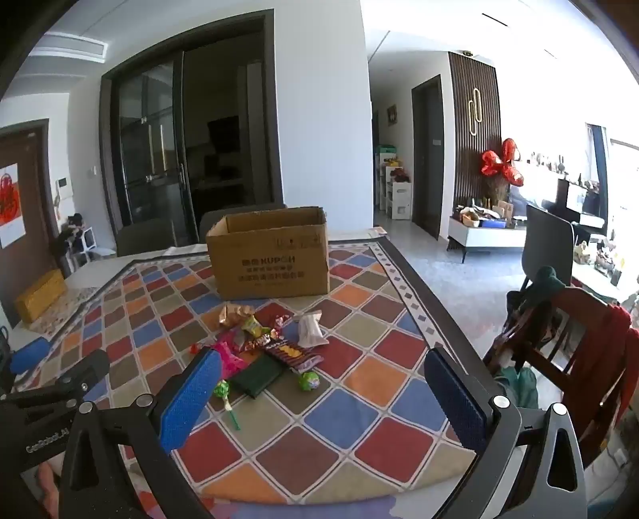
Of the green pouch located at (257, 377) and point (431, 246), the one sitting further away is point (431, 246).
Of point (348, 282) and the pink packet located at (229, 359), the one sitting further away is point (348, 282).
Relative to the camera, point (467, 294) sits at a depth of 175.5 cm.
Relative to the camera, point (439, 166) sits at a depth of 271.0 cm.
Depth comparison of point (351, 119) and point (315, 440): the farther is point (351, 119).
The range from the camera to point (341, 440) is 22.7 cm.
